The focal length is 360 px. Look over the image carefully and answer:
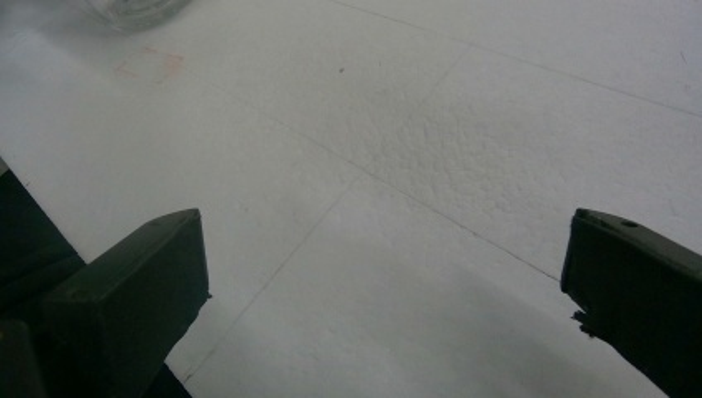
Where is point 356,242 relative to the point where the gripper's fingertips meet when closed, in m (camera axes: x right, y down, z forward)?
(-0.006, 0.010, 0.039)

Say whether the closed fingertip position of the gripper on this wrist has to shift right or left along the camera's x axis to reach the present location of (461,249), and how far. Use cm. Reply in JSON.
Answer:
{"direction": "right", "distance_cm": 3.5}

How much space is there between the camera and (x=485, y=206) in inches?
5.86

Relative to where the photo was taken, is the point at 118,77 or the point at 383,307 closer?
the point at 383,307

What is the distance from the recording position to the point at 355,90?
19.1cm

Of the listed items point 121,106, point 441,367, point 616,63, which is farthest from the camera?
point 121,106

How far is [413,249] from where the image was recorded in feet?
0.477

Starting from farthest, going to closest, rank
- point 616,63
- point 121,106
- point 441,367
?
point 121,106 > point 616,63 > point 441,367

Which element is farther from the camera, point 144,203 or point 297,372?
point 144,203

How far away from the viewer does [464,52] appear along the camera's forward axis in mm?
191

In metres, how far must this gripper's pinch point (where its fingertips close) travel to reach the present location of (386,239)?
0.038

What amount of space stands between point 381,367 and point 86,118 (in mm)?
226

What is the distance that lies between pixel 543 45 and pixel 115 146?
0.241 metres

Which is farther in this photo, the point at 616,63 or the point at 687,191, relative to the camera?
the point at 616,63

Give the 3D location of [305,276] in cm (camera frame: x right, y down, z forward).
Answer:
(-1.8, 3.1, 14.8)

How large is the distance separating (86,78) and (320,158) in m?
0.187

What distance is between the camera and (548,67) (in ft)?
0.582

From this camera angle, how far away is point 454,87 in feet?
0.594

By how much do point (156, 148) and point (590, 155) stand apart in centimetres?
21.4

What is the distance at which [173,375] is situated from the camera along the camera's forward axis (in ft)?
0.451

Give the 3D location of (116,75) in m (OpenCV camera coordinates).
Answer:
(-0.155, -0.083, 0.237)

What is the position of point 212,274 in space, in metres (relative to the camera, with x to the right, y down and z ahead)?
(-0.059, 0.032, 0.156)

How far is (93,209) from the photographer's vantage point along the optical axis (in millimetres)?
185

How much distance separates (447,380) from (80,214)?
192mm

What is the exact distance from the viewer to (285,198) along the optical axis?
0.168 m

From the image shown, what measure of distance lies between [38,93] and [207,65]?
0.124 metres

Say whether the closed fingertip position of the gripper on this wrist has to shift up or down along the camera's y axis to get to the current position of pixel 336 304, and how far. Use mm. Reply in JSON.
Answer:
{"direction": "down", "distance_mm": 33}
